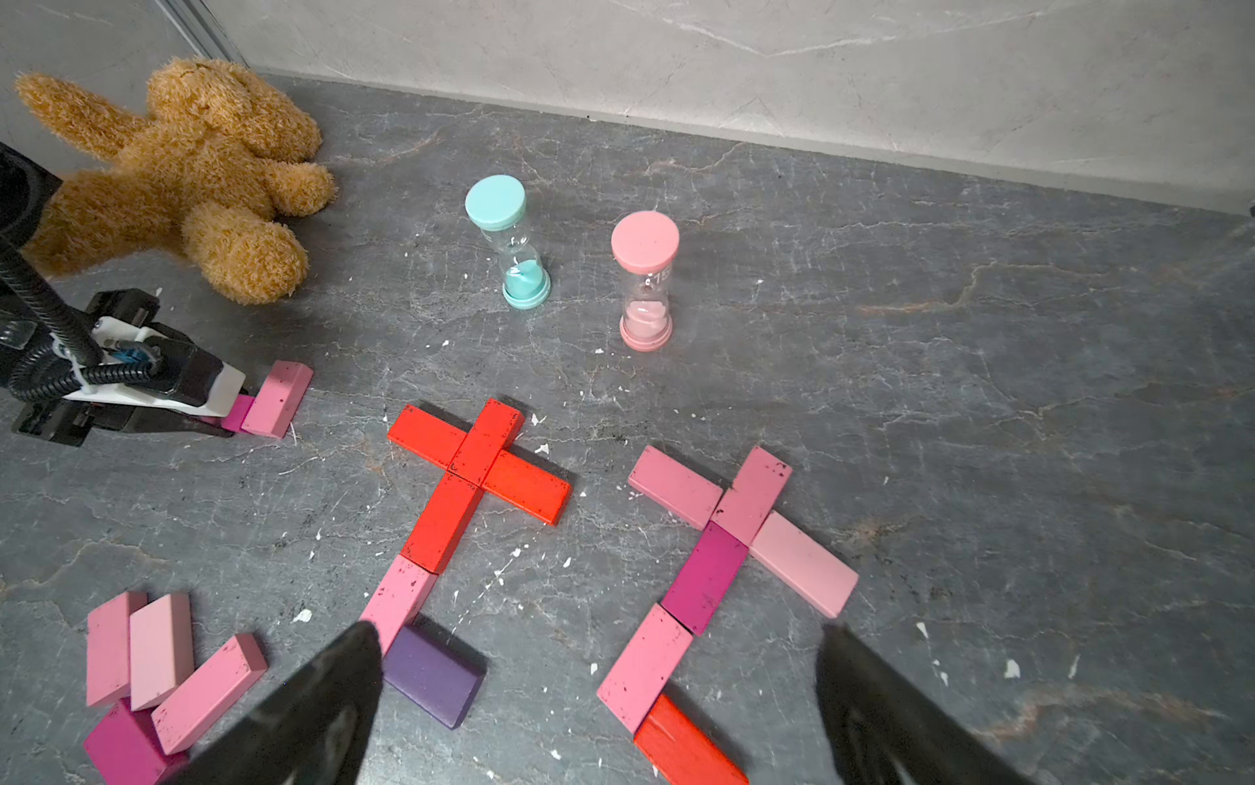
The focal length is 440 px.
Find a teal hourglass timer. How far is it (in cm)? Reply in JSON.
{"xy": [512, 245], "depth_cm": 33.8}
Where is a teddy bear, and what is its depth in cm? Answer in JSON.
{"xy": [197, 171], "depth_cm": 41.4}
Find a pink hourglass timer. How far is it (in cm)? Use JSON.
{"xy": [645, 279], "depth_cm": 29.1}
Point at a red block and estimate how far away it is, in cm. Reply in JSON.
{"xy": [686, 748], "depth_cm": 24.5}
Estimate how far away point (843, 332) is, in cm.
35.0
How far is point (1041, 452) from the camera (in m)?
0.298
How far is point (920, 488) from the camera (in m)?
0.297
